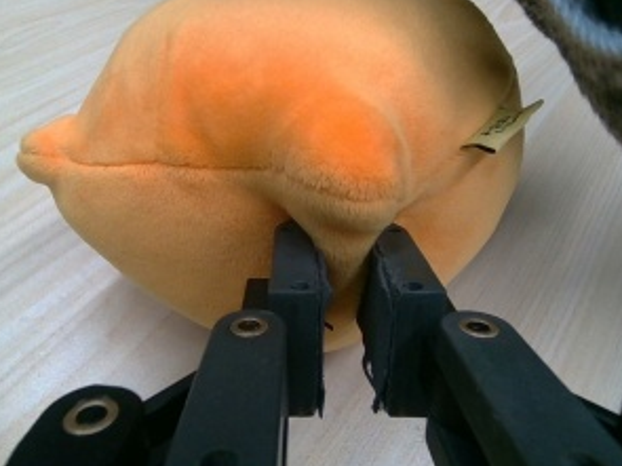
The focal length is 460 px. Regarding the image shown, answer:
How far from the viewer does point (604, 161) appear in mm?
247

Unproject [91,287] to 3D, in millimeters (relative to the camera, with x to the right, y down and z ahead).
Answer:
(-78, 20, 161)

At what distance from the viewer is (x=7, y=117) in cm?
20.5

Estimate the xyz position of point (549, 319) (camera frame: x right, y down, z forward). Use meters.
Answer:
(0.093, 0.034, 0.181)

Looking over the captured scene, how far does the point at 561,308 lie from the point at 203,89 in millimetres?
166

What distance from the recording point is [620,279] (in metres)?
0.199

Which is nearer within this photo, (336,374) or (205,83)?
(205,83)

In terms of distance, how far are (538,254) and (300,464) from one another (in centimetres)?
13.5

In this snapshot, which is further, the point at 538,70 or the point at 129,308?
the point at 538,70

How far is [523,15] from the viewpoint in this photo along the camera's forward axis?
338 mm

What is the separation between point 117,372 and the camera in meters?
0.144

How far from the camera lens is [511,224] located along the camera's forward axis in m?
0.209

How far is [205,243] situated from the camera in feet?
0.301

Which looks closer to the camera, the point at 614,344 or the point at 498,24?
the point at 614,344

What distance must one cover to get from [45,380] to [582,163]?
262 millimetres

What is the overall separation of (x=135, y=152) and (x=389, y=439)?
11.4cm

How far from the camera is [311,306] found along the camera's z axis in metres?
0.071
